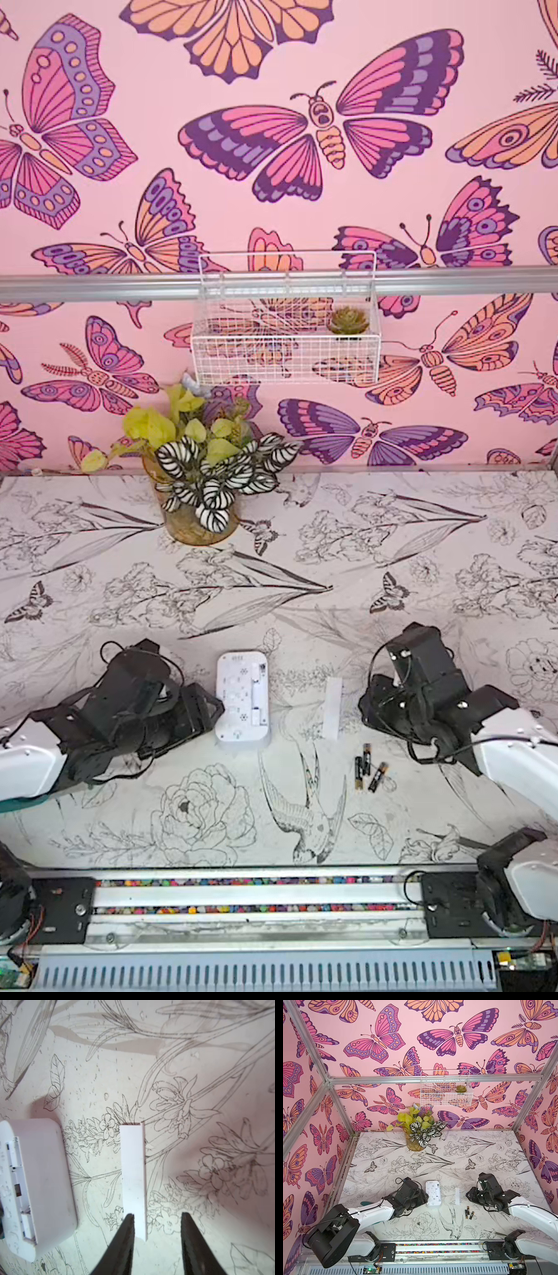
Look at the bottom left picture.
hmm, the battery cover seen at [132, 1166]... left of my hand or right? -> Left
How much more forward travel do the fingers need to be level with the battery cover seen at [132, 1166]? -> 4.8 centimeters
